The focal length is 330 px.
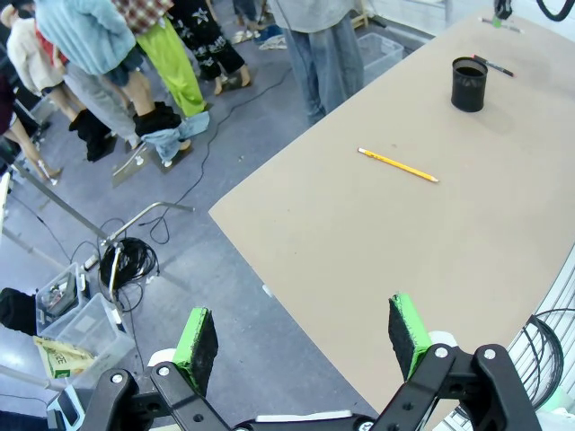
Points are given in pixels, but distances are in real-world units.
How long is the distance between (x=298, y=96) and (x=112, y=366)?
217.6cm

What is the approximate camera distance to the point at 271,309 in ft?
4.857

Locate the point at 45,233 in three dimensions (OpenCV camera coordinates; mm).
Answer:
(-2316, 135, 2530)

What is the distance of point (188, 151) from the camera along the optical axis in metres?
2.299

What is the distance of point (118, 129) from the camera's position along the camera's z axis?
243.4 cm

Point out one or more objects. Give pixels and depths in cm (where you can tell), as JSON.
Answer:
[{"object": "yellow pencil", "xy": [398, 165], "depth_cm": 59.9}, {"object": "black mesh pen holder", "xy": [470, 83]}]

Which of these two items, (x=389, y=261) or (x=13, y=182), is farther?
(x=13, y=182)

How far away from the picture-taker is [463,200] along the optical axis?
52.3 cm

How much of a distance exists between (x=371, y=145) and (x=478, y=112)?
26.5 centimetres

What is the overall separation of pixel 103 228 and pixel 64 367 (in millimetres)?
1142

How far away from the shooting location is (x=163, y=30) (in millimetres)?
1847

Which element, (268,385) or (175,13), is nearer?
(268,385)

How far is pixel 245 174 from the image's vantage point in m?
1.985

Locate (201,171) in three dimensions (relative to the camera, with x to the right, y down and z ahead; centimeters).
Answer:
(-56.9, -32.2, 212.6)

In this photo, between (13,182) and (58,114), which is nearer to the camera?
(13,182)

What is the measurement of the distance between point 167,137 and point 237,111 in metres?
0.590

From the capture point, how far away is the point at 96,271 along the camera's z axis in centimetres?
197.5

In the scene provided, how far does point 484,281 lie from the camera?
1.451 feet
